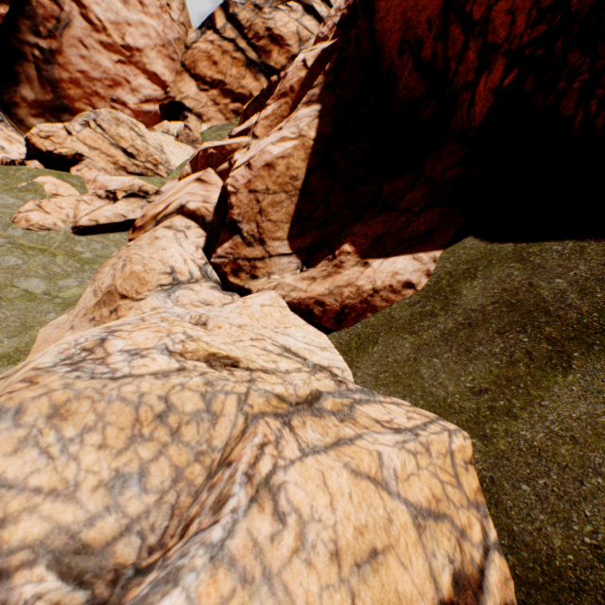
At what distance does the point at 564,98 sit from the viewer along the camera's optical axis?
9398 millimetres

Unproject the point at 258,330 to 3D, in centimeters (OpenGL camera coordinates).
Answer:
(-132, -84, -912)

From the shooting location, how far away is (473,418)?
669 centimetres

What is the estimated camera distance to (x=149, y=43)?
31656mm

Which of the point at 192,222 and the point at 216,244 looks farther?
the point at 192,222

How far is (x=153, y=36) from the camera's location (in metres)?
31.8

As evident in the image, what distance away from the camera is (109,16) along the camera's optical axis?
95.2 ft

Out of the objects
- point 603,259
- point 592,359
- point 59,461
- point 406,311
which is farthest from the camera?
point 406,311

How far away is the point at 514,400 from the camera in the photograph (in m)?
6.46

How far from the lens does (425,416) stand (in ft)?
22.4

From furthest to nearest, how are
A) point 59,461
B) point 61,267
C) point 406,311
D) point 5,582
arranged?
point 61,267
point 406,311
point 59,461
point 5,582

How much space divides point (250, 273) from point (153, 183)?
1543cm

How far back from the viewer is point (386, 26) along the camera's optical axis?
44.9 feet

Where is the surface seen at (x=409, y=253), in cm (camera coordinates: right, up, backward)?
(356, 161, -1002)

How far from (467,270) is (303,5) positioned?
41.5 metres

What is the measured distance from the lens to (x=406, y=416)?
653 cm

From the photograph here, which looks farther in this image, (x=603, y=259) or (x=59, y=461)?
(x=603, y=259)

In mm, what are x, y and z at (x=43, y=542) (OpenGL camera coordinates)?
(-2667, -2463, -3109)

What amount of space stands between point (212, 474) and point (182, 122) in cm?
3923

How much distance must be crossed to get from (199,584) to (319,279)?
9010 millimetres

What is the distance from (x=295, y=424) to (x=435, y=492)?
2651 mm

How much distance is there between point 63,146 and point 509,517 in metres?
29.4

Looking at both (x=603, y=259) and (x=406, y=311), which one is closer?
(x=603, y=259)
